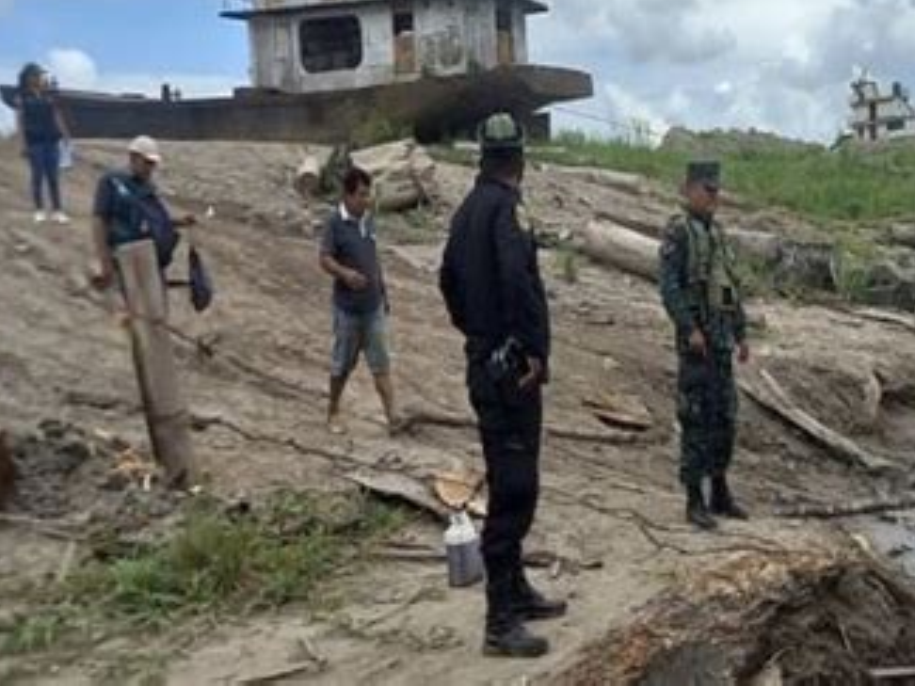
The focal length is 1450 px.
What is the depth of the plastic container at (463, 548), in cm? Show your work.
Edges: (459, 510), (467, 587)
Real span ≈ 35.8 cm
Span in pixels = sqrt((467 - 459)^2 + (587 - 510)^2) = 77 px
Depth = focal length * real span / span in pixels = 1450 * 35.8 / 77 = 674.2 cm
